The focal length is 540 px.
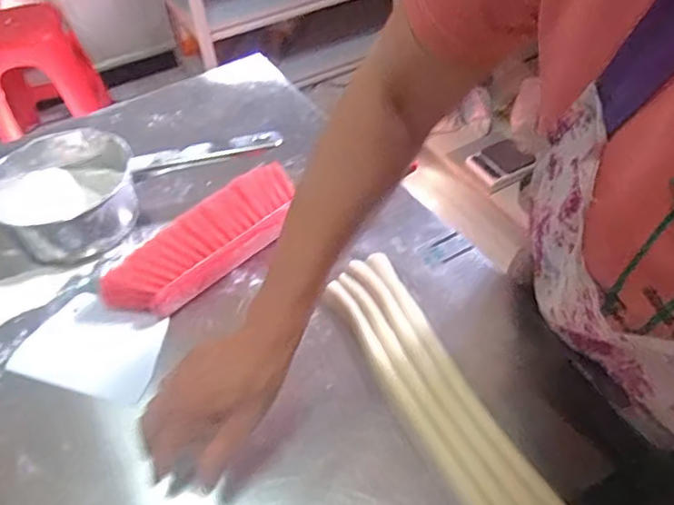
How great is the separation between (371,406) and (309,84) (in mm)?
2159

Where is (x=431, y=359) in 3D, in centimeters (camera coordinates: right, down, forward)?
(9.2, 10.3, 52.4)

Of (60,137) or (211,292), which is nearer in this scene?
(211,292)

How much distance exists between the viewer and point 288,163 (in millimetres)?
755

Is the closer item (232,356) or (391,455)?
(232,356)

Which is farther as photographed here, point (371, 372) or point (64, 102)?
point (64, 102)

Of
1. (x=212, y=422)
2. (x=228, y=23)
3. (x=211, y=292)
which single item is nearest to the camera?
(x=212, y=422)

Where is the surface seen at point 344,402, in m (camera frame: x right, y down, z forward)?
(0.007, 0.141, 0.509)

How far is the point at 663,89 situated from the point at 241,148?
49.7 cm

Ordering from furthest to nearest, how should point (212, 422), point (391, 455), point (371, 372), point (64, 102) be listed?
point (64, 102) → point (371, 372) → point (391, 455) → point (212, 422)

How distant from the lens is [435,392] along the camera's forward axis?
50.3cm

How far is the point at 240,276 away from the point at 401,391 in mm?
226

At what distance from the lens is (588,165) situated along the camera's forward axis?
24.8cm

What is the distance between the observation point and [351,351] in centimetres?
54.4

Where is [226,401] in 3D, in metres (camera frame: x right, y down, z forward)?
(-0.083, 0.112, 0.408)

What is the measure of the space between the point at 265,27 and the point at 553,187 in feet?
7.133

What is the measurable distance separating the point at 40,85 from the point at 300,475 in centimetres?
227.4

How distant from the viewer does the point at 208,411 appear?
40.7 centimetres

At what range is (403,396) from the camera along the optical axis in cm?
50.1

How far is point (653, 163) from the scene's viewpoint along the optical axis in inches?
8.94

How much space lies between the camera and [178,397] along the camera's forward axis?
419 millimetres

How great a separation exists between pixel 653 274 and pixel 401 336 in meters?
0.305

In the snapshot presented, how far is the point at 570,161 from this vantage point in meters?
0.277
